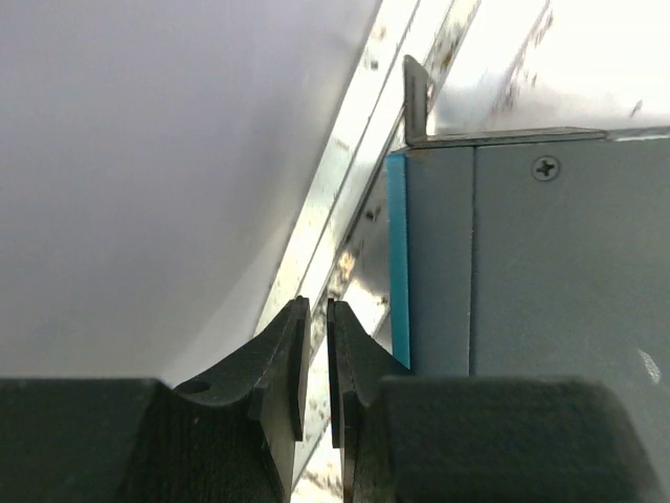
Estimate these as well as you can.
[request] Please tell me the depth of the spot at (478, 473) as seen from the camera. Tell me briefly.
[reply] About 2.9 cm.
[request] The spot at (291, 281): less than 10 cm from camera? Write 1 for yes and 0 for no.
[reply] 0
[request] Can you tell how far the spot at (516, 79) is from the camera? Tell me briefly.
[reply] About 12.0 cm from the camera.
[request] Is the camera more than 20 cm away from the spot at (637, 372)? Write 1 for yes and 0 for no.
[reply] 0
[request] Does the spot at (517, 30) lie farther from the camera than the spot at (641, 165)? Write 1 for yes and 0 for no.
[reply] 1
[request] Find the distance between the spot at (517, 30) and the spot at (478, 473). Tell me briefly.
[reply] Close to 12.8 cm.
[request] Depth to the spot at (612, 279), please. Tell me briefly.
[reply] It's 9.6 cm away.
